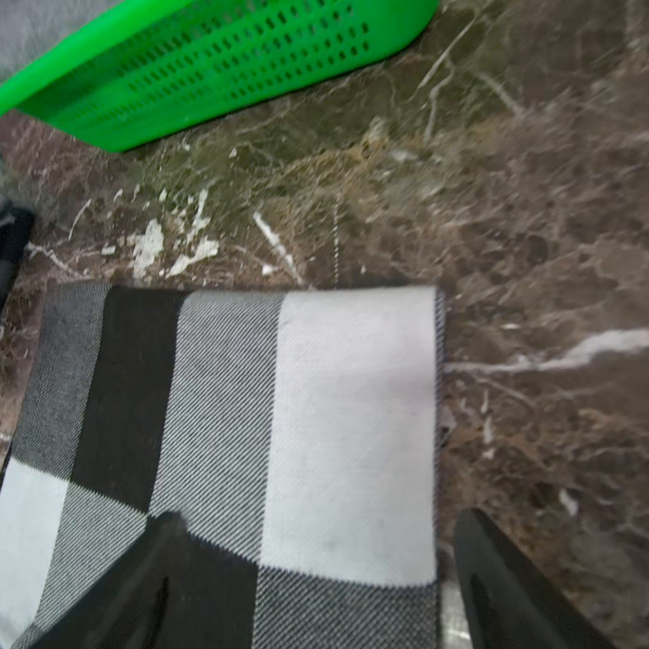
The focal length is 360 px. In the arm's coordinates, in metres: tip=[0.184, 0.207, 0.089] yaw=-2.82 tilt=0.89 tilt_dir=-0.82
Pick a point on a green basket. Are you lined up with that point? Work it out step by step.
Green basket: pixel (165, 64)
Where the gripper would land, going straight down: (390, 505)
Error right in the image ≈ -0.107 m
Error up in the image ≈ 0.227 m
Image right, in the arm's axes = (cos(yaw), sin(yaw)) = (cos(-2.82), sin(-2.82)) = (-0.949, -0.316)
Image up, in the arm's axes = (-sin(yaw), cos(yaw)) = (0.316, -0.949)
Move = error right * image right + error up * image up = -0.107 * (-0.949, -0.316) + 0.227 * (0.316, -0.949) = (0.173, -0.182) m
Goal = tip + move = (0.184, 0.207) + (0.173, -0.182) = (0.357, 0.025) m
Length of the move = sqrt(0.173^2 + (-0.182)^2) = 0.251 m
Lined up (within 0.02 m)? 0.251 >= 0.02, so no
